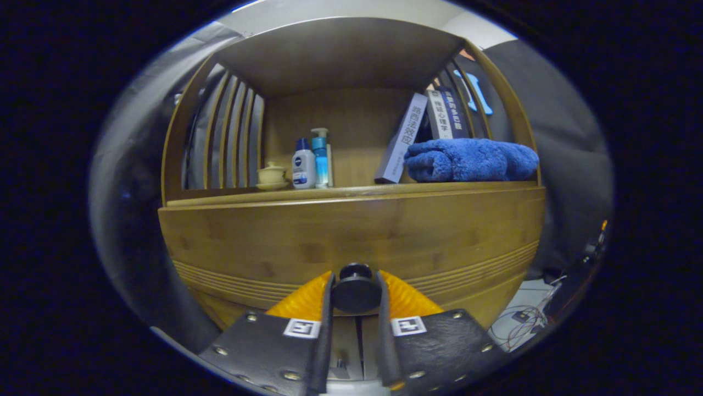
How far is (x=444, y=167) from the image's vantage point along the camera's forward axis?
0.166 meters

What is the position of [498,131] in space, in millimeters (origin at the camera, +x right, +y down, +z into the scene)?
(666, -395, 568)

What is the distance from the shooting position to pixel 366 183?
50.4 cm

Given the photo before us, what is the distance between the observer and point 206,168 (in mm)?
237

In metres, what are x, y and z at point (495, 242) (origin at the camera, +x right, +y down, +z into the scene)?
(0.152, 0.047, 0.149)

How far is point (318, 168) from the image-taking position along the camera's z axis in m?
0.425

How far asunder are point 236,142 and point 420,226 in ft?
1.397

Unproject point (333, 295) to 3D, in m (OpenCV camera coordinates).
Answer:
(-0.016, 0.071, 0.109)

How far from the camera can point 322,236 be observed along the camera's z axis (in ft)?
0.469

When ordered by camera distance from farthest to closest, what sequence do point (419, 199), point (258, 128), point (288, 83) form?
1. point (258, 128)
2. point (288, 83)
3. point (419, 199)

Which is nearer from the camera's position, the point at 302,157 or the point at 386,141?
the point at 302,157

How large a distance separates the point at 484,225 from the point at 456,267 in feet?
0.182

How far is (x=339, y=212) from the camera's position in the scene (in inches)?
5.54

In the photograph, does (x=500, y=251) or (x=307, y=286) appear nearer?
(x=307, y=286)

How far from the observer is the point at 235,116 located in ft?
1.016

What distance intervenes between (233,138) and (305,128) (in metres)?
0.225

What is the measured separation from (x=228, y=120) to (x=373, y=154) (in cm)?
40.0

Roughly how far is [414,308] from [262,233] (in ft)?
0.445

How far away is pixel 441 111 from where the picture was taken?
31.2 centimetres

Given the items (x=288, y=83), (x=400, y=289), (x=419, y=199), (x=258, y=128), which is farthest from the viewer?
(x=258, y=128)

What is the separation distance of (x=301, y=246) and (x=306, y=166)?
0.298 m

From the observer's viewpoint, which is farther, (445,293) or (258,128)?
(258,128)

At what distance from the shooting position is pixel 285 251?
0.144 metres
